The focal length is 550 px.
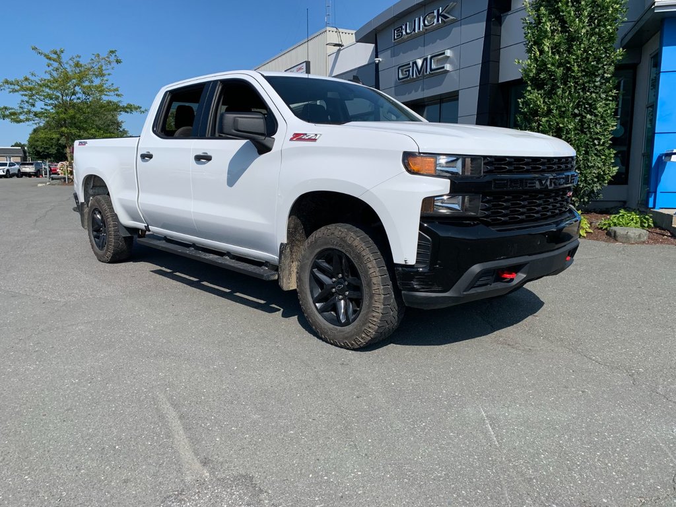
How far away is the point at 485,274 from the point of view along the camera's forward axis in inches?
134

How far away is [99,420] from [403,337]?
2161mm

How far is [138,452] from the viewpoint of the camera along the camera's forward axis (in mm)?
2633

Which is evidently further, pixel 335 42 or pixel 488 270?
pixel 335 42

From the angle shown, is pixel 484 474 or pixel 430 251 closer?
pixel 484 474

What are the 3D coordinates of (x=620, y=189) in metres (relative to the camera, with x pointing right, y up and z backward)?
(5.98, 1.36, -11.70)

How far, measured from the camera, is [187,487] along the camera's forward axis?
237 centimetres

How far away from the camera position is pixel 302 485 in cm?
239

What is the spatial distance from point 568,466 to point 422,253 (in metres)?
1.38

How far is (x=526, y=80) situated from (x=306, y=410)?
8692 mm

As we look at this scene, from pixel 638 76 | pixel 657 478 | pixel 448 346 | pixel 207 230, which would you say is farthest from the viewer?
pixel 638 76

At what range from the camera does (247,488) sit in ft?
7.77

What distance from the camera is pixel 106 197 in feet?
21.6

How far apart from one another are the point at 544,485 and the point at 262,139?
9.48ft

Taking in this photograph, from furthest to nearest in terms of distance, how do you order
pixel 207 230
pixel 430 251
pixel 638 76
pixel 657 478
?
pixel 638 76
pixel 207 230
pixel 430 251
pixel 657 478

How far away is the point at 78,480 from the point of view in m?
2.42

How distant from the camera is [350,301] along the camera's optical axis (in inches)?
153

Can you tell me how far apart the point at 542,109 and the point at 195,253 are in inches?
280

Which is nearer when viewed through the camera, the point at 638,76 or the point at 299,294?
the point at 299,294

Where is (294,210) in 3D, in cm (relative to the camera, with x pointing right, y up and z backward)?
(-33, 32, -414)

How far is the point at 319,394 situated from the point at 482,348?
135 cm

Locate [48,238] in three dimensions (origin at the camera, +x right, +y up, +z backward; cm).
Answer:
(-469, 24, -896)

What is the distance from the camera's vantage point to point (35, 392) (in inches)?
129
